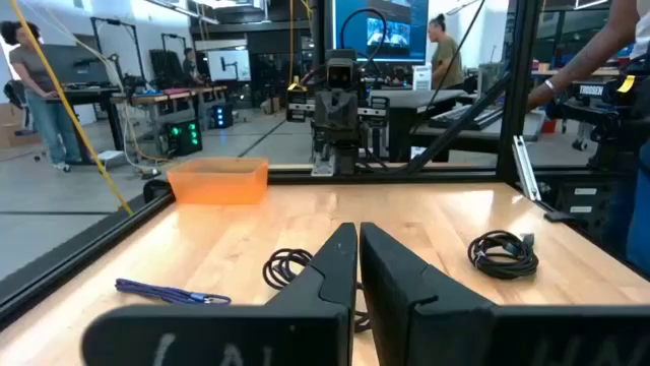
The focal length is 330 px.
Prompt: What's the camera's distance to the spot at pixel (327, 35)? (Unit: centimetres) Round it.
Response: 109 centimetres or so.

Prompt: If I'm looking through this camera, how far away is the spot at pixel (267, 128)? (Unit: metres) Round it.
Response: Close to 6.00 metres.

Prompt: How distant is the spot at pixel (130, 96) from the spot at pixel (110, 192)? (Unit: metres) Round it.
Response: Best guess: 1.52 metres.

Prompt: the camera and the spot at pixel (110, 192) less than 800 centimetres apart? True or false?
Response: true

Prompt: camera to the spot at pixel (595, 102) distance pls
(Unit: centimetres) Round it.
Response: Its depth is about 73 centimetres.

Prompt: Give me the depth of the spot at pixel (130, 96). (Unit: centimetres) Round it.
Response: About 409 centimetres.

